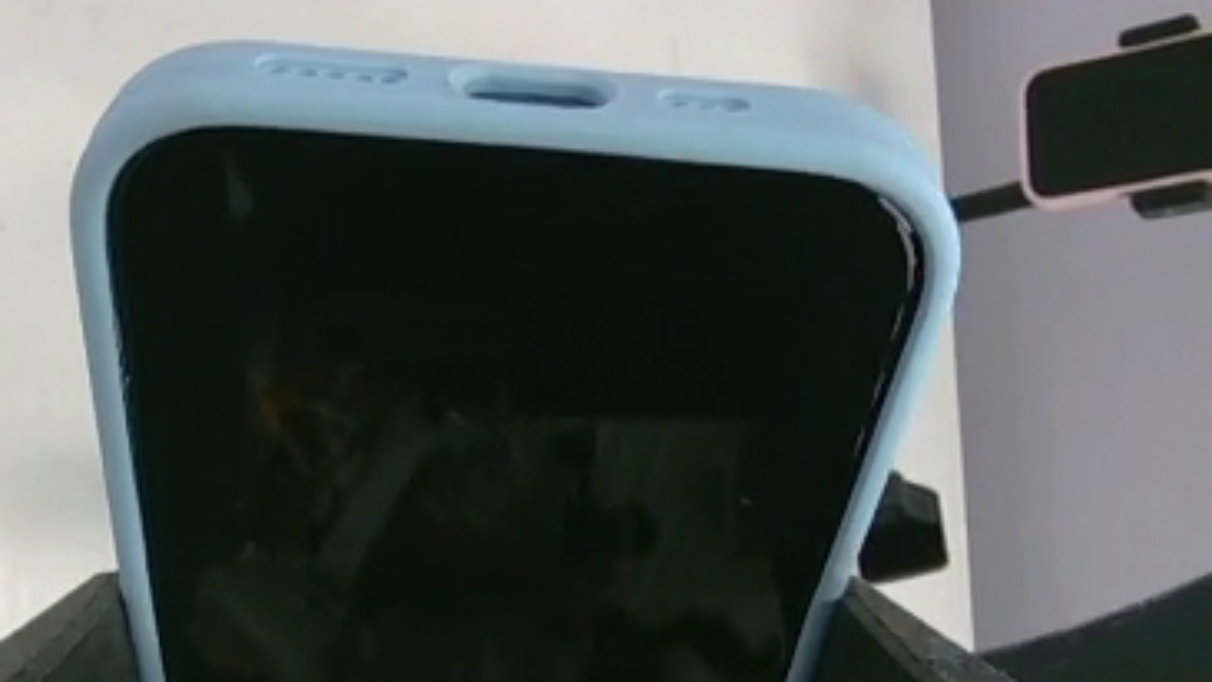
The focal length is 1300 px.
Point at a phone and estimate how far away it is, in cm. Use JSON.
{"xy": [508, 379], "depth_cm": 11.6}
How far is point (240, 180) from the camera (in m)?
0.104
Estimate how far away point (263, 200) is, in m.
0.105
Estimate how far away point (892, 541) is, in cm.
33.8
